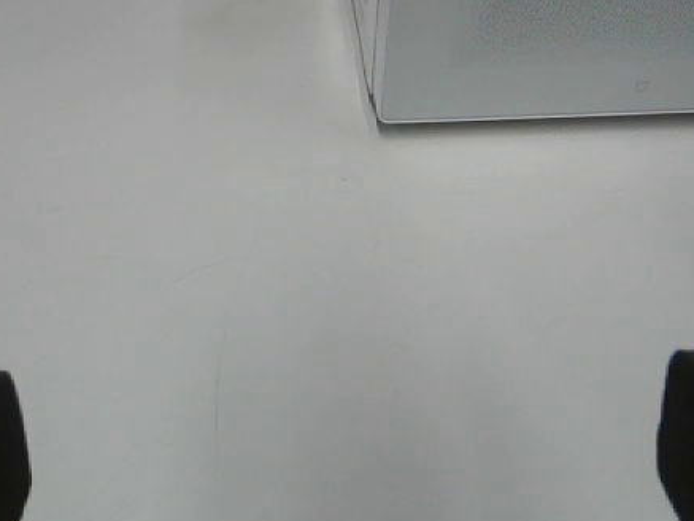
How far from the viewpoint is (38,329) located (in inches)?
16.95

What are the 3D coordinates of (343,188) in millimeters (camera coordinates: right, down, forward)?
(-2, -47, 503)

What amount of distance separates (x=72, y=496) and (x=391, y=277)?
202mm

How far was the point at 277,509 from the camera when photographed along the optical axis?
0.38 m

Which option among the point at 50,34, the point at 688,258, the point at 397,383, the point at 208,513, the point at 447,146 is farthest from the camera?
the point at 50,34

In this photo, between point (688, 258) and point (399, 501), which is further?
point (688, 258)

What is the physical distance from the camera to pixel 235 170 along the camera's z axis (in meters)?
0.51

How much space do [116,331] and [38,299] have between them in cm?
5.2

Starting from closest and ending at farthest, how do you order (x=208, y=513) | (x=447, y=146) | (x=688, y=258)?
(x=208, y=513), (x=688, y=258), (x=447, y=146)

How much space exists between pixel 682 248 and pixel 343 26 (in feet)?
0.99

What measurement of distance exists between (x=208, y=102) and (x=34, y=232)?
15.3cm

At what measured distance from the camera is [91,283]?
1.478 feet

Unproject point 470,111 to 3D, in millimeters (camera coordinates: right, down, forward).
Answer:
(84, -101, 527)

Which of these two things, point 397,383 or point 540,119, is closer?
point 397,383

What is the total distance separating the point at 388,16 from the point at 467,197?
12.5cm

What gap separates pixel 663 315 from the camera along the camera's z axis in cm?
44.9

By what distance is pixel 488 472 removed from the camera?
0.39 m

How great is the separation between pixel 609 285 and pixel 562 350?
2.23 inches

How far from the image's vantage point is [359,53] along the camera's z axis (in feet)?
1.94

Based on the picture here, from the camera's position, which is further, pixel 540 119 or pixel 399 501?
pixel 540 119

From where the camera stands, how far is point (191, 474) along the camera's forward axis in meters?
0.38

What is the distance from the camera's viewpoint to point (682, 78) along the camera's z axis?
517 mm

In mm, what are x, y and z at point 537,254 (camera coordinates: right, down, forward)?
(114, -4, 473)
